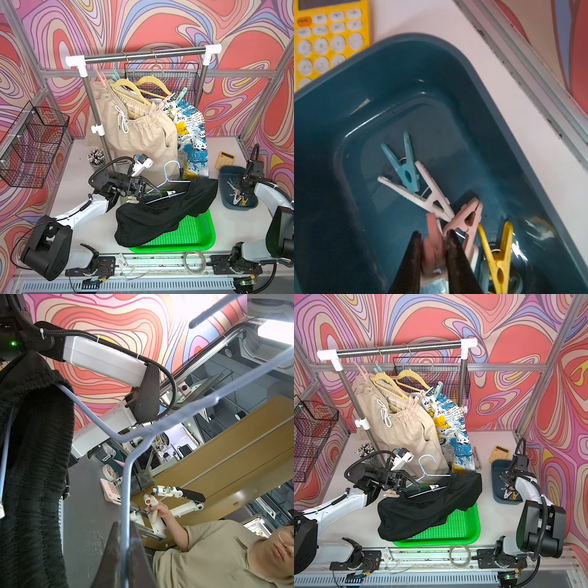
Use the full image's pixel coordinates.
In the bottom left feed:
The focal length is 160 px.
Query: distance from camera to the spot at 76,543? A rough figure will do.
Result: 45 cm
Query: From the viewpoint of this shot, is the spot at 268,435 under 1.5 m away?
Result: No
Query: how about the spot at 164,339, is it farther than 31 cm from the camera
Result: Yes
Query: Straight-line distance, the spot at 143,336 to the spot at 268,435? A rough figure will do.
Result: 228 cm
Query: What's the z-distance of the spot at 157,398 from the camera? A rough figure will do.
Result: 42 cm
